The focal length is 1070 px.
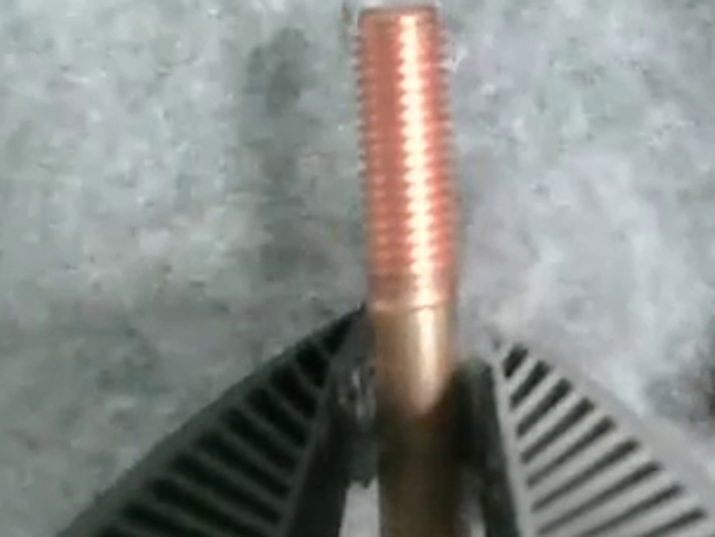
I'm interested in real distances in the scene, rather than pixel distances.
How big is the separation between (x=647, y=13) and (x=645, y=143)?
0.053 feet

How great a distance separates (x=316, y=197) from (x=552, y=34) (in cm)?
3.9

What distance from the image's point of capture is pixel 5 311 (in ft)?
0.54

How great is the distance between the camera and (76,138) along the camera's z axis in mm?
153

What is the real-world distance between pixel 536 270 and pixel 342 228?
2.7 centimetres

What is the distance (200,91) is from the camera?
14.6 centimetres

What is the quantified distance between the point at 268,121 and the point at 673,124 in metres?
0.05

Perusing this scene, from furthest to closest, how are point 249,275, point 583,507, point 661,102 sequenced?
point 249,275 > point 661,102 > point 583,507

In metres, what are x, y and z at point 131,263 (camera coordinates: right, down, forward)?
(-0.032, -0.001, 0.156)

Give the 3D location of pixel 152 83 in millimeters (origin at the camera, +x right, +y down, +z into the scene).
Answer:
(-28, -25, 147)

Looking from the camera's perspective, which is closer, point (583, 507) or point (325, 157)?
point (583, 507)

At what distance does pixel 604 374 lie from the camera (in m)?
0.14

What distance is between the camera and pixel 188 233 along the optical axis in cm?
15.2

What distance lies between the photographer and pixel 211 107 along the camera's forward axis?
14.6cm

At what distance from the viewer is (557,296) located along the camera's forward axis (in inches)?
5.49

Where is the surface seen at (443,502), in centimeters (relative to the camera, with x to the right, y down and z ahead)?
(1.0, 2.6, 12.0)

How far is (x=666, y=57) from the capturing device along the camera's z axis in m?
0.13

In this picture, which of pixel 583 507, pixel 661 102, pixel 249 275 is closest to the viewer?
pixel 583 507

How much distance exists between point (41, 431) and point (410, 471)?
2.82 inches

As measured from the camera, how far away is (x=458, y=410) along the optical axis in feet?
0.40

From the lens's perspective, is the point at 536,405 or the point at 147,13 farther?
the point at 147,13

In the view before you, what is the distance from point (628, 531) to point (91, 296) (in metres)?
0.09

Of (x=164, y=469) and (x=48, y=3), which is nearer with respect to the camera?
(x=164, y=469)
